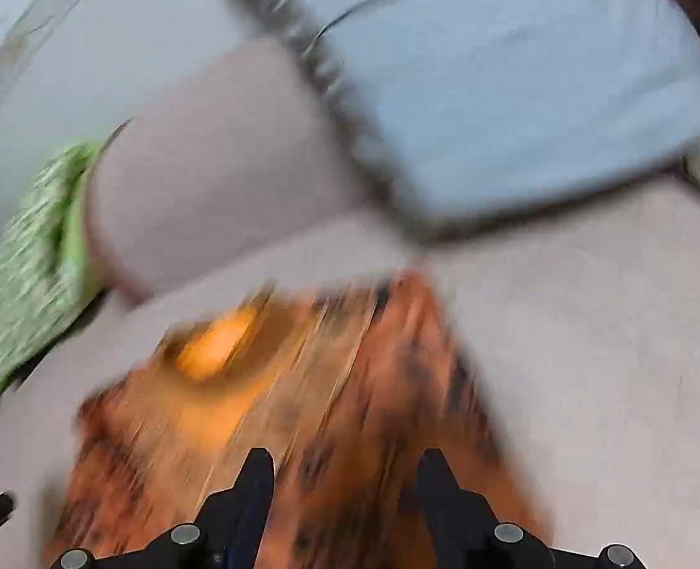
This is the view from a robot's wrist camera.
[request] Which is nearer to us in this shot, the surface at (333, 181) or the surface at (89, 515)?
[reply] the surface at (89, 515)
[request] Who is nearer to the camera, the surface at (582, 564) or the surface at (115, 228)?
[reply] the surface at (582, 564)
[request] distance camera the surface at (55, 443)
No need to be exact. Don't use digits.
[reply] four hundred seven millimetres
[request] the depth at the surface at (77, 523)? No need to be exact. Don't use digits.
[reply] two hundred fifty-four millimetres
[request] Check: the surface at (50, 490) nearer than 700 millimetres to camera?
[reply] yep
